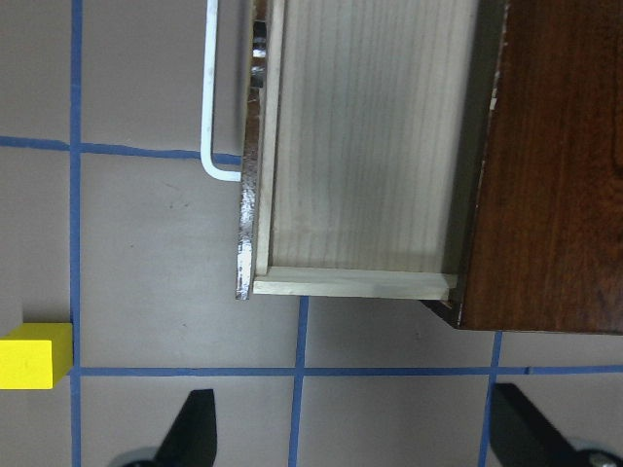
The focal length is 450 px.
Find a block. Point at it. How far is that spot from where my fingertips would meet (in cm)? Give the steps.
Where the fingertips would meet: pixel (349, 397), depth ~ 16.0 cm
Block: pixel (34, 355), depth ~ 42.8 cm
Forward = object depth - fingertip depth = 42.8 - 16.0 = 26.8 cm
Right of the fingertips ~ -27.8 cm
Down from the fingertips ~ 5.7 cm
Total distance = sqrt(forward**2 + right**2 + down**2) = sqrt(26.8**2 + (-27.8)**2 + 5.7**2) = 39.0 cm
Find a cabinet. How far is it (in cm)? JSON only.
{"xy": [555, 164], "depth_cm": 29.9}
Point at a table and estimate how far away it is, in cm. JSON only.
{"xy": [146, 254], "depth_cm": 48.0}
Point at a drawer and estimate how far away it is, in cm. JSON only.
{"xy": [360, 146], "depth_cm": 37.0}
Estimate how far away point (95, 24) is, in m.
0.441
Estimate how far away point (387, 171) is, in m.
0.375
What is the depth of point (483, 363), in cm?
55.4
